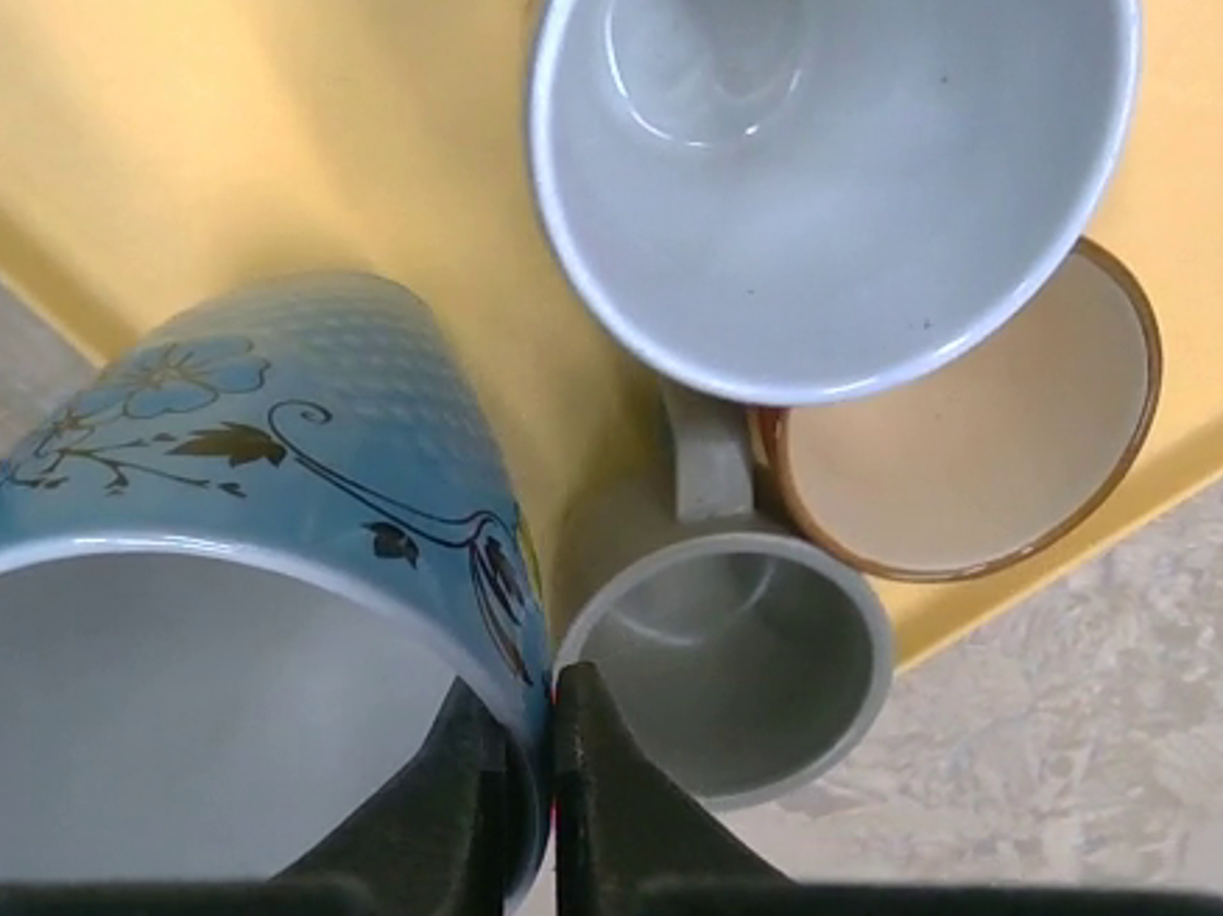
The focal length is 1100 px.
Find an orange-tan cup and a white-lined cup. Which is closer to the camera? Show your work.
Orange-tan cup: at (970, 423), depth ≈ 21.3 cm
White-lined cup: at (827, 127), depth ≈ 17.8 cm
Depths: 17.8 < 21.3
Closer to the camera: white-lined cup
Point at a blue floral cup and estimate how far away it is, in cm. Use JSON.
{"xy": [188, 635], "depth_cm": 17.1}
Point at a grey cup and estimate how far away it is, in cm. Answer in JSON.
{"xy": [732, 660], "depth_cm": 24.9}
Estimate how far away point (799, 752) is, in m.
0.226
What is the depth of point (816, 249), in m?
0.161
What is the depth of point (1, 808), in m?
0.138
